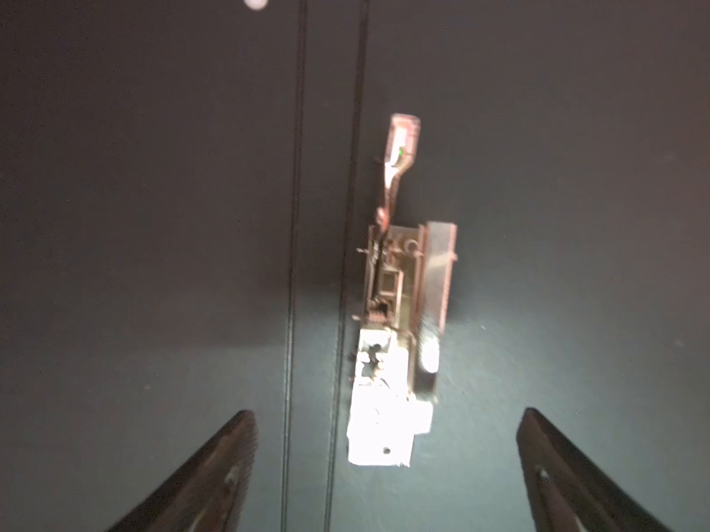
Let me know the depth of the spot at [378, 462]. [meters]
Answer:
about 0.137 meters
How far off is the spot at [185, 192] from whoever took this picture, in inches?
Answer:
about 4.4 inches
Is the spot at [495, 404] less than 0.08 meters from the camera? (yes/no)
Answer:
no
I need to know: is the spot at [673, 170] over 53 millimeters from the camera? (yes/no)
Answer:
yes
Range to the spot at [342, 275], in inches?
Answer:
about 4.7 inches
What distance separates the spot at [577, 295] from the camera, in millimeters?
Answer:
about 121 millimeters
